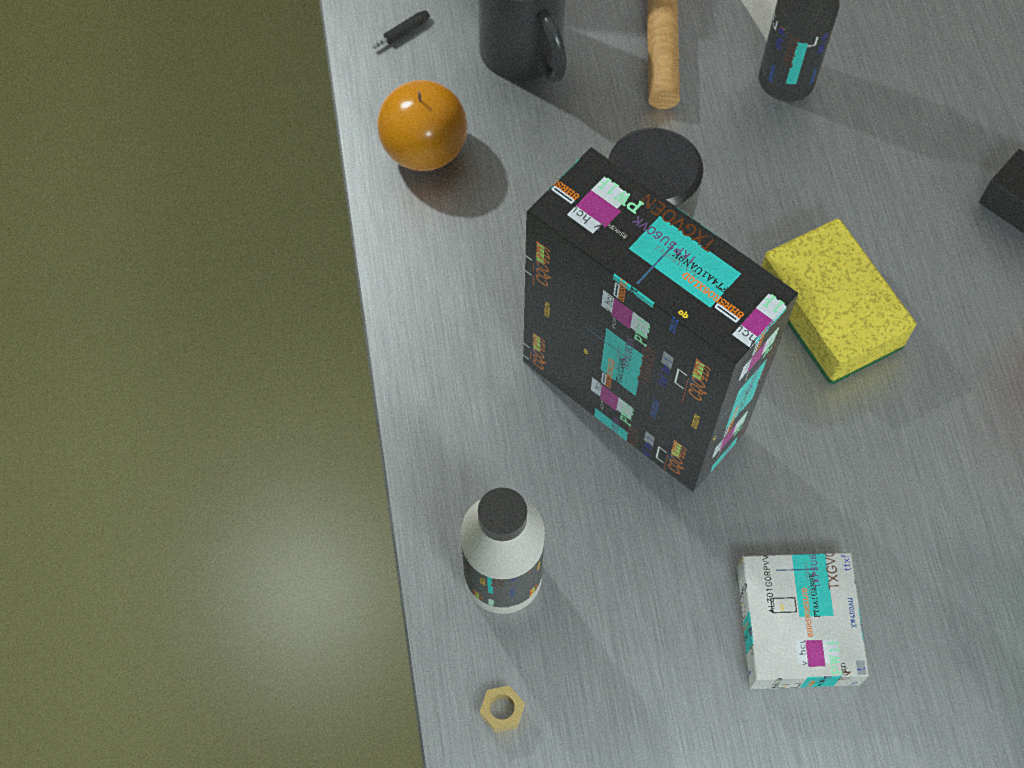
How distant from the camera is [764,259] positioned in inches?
41.38

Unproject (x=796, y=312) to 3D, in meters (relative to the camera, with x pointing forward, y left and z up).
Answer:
(1.040, -0.206, 0.052)

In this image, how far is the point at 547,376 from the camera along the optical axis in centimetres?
103.9

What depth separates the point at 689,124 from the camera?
1.14m

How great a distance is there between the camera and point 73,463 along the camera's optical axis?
2008 mm

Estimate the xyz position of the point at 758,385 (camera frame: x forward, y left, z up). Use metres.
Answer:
(0.939, -0.162, -0.001)

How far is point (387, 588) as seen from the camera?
193.2 cm

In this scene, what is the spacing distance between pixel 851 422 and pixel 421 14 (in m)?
0.48

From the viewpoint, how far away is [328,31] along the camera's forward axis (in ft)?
3.87

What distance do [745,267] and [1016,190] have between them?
34.3 centimetres

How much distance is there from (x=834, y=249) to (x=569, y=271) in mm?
260

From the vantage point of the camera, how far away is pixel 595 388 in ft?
3.26

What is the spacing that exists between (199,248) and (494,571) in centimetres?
138.5

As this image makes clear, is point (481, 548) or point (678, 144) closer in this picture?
point (481, 548)

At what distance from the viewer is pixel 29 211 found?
7.159ft

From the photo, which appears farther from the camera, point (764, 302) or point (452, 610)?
point (452, 610)

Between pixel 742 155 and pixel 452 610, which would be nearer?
pixel 452 610
